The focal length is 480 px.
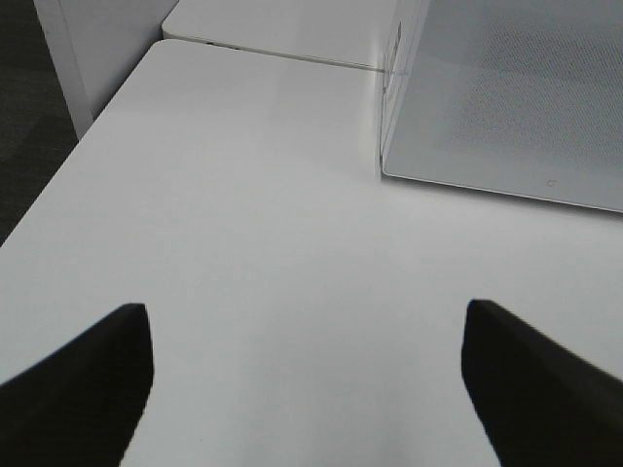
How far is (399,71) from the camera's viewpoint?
0.473 m

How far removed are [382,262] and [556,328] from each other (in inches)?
6.20

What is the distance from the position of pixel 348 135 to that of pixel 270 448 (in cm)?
35.9

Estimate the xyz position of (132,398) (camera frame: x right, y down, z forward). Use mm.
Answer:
(-39, 42, 108)

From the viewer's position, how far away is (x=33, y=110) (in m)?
1.602

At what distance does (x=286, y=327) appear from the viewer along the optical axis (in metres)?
0.399

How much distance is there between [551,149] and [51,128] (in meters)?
1.523

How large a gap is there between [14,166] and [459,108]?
1.408 m

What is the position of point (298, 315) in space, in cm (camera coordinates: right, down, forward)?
(-1.0, 8.8, 40.7)

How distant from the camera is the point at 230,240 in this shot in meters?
0.456

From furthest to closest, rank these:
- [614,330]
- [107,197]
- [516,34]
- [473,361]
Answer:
[107,197] > [614,330] > [516,34] > [473,361]

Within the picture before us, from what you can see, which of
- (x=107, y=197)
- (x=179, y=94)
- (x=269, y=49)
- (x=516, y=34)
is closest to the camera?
(x=516, y=34)

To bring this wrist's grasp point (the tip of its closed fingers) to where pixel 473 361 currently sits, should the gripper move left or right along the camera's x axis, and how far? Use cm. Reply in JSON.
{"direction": "right", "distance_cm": 3.9}

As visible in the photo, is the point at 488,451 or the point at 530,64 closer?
the point at 488,451

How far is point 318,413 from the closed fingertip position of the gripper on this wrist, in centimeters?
26.1

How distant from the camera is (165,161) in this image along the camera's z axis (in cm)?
52.3

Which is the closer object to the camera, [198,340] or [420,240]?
[198,340]

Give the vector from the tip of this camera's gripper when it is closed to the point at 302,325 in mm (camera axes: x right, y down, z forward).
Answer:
(-6, 63, 280)

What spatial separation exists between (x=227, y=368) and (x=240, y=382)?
16 millimetres

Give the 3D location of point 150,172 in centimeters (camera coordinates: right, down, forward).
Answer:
(-16.8, -4.2, 50.8)

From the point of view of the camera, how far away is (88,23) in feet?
1.741

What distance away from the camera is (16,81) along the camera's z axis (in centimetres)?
170.5

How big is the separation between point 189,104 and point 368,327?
358 mm

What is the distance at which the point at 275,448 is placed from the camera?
336mm

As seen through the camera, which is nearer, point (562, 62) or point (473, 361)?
point (473, 361)

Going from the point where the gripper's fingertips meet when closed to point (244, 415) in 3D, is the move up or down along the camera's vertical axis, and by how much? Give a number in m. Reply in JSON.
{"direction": "down", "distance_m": 0.115}

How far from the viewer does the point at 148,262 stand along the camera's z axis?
432mm
